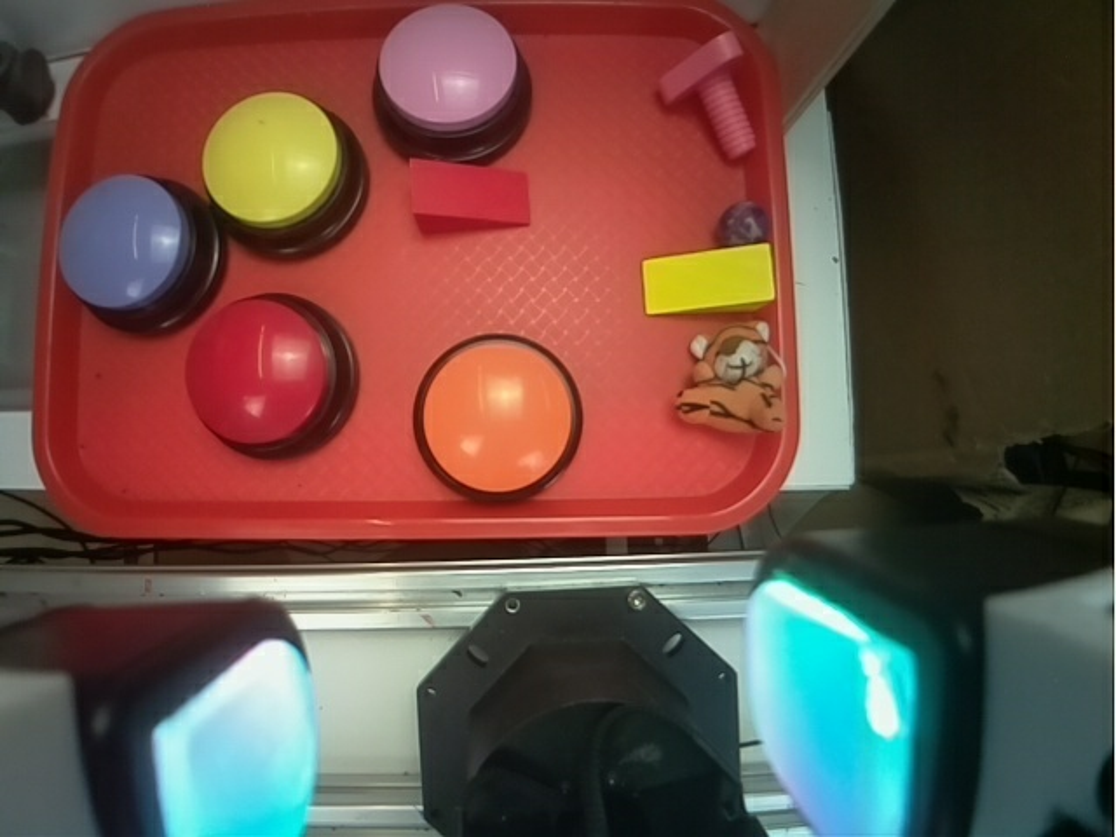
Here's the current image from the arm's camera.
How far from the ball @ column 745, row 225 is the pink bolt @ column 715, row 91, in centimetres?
I'd say 7.9 centimetres.

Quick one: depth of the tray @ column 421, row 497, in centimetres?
Approximately 30.4 centimetres.

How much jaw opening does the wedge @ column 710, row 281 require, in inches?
Looks like 1.3 inches.

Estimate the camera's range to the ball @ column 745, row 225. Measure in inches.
Maybe 11.6 inches.

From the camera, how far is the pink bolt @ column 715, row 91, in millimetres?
Looks like 302 millimetres.

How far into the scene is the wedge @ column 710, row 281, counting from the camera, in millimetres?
Close to 298 millimetres.

